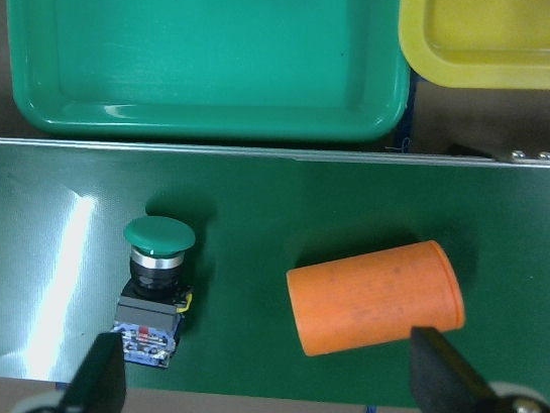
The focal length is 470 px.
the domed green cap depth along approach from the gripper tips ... 9.5 centimeters
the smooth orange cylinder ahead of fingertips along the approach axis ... 6.9 centimeters
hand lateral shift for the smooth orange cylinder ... right 5.3 centimeters
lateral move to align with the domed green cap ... left 4.8 centimeters
